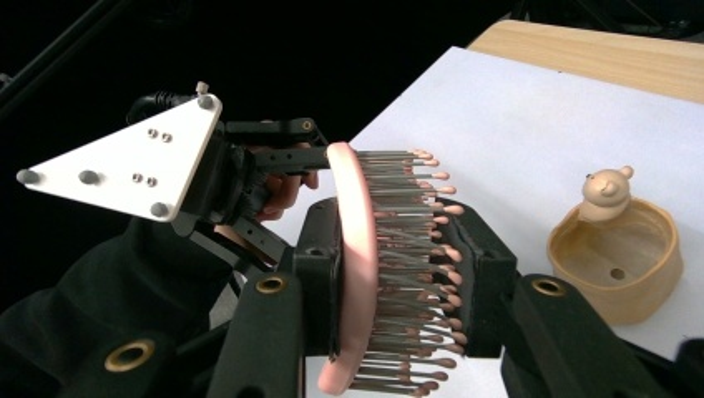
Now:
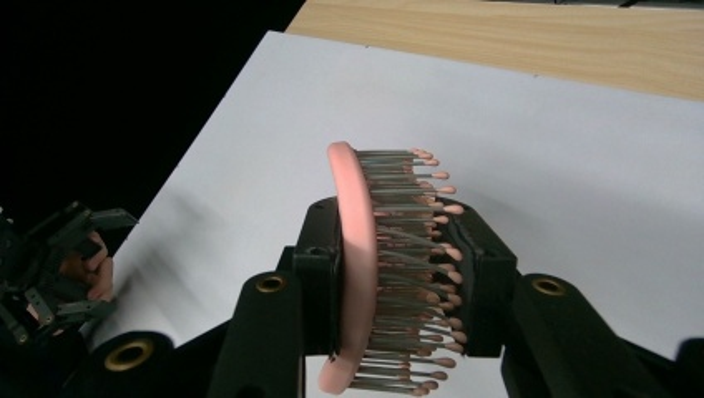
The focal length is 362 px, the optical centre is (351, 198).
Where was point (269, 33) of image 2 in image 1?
[453, 49]
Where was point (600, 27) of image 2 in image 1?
out of view
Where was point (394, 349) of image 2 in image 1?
on the gripper
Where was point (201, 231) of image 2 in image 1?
hidden
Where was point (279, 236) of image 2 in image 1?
hidden
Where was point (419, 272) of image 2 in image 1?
moved
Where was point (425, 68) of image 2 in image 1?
[628, 99]
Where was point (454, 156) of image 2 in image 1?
[654, 185]
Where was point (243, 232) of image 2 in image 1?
hidden
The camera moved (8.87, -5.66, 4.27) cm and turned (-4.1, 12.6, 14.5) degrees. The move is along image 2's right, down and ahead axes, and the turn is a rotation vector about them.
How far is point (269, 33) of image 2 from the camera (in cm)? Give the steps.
In image 1: (453, 49)
Lens distortion: small
Corrected for the turn = (453, 49) rotated by (4.1, -12.6, -14.5) degrees = (330, 11)
Parallax in x = 330 - 269 = 61 px
Pixels from centre = 330 - 351 = -21 px
Depth = (focal length * move right - pixels from centre * move ahead) / parallax = (362 * 8.87 - (-21) * 4.27) / 61 = (3210.94 - (-89.67)) / 61 = 3300.61 / 61 = 54.1 cm
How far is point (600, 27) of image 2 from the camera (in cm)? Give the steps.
In image 1: out of view, so can't triangulate
Depth by eye ≈ 32.6 cm
